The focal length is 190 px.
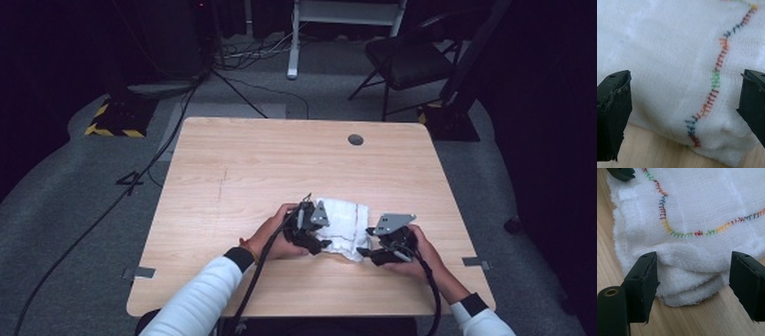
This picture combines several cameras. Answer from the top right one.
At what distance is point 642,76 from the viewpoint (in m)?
0.108

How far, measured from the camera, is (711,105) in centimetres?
10.2

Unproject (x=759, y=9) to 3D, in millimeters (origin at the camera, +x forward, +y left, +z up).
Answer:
(117, -47, 45)

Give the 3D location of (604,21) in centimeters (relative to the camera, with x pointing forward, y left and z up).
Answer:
(11.8, 4.8, 3.9)

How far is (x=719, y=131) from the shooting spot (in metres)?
0.101

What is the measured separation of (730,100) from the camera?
3.83 inches

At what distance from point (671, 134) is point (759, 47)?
6.9 cm

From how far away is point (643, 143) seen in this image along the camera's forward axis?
119 millimetres

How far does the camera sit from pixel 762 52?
0.342 feet

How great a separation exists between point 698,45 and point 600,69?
5.9cm

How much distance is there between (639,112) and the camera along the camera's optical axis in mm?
114

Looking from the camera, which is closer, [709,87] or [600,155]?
[600,155]

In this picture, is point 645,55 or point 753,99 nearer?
point 753,99

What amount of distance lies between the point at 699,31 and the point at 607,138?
0.262 feet

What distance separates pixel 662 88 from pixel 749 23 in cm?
6.3

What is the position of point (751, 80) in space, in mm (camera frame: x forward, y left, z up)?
(85, -31, 1)

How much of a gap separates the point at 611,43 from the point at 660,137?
65mm

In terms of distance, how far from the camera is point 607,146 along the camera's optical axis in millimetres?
70

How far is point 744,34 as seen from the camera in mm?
111
